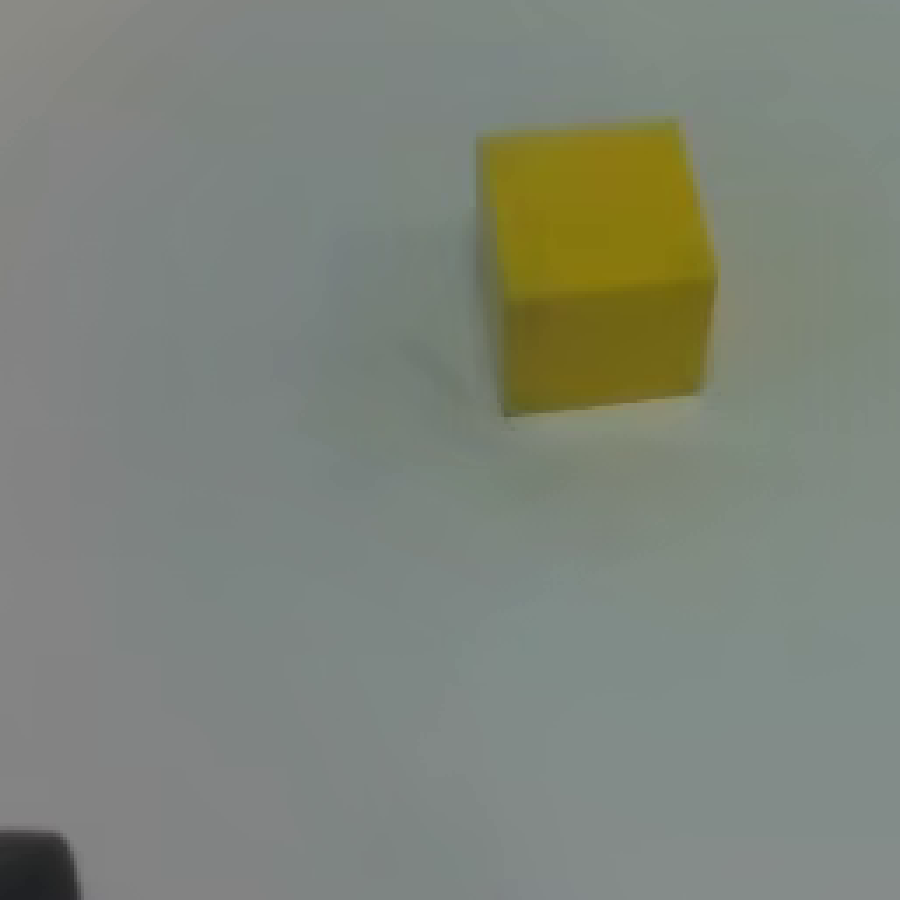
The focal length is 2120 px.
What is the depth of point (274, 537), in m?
0.384
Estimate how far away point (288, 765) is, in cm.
36.0
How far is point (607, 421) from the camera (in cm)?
40.5
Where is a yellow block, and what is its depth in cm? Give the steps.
Location: (593, 225)
Endpoints: (588, 130), (613, 399)
Size in pixels = sqrt((613 - 588)**2 + (399 - 130)**2) = 270 px
Physical size ~ 5.1 cm
Depth = focal length * physical size / size in pixels = 2120 * 5.1 / 270 = 40.0 cm
